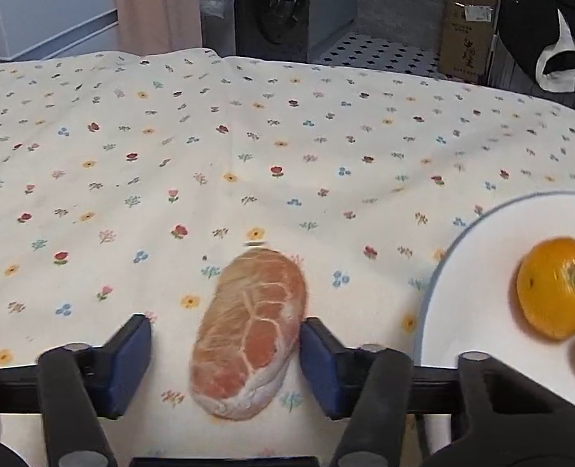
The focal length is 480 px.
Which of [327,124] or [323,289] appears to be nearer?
[323,289]

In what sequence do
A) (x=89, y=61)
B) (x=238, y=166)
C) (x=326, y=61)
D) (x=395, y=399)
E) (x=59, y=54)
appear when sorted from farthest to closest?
(x=326, y=61) → (x=59, y=54) → (x=89, y=61) → (x=238, y=166) → (x=395, y=399)

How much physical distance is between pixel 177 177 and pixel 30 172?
9.1 cm

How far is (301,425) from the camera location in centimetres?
15.4

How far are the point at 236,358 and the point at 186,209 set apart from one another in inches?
4.36

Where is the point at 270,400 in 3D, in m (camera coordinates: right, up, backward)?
(-0.004, -0.053, -0.146)

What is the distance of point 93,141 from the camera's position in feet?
0.908

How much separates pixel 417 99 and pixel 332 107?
0.235ft

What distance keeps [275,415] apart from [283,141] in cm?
17.8

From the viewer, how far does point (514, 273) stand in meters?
0.183

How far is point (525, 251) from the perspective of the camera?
0.186m

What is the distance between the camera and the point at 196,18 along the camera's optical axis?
1.144 m

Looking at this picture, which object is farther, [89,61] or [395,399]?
[89,61]

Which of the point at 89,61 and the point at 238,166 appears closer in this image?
the point at 238,166

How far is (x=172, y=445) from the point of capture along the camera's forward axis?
14.5 centimetres

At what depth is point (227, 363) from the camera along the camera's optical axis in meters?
0.131

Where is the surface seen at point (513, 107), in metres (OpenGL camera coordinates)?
(0.190, 0.101, -0.354)

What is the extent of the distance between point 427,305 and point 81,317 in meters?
0.134

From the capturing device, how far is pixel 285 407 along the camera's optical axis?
158mm

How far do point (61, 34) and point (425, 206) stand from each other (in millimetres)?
936

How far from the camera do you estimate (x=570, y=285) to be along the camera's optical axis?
0.160 m

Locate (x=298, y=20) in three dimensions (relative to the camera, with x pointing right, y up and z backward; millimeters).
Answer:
(61, 879, -1843)

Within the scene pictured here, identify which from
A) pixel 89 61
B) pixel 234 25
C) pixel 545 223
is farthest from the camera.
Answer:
pixel 234 25
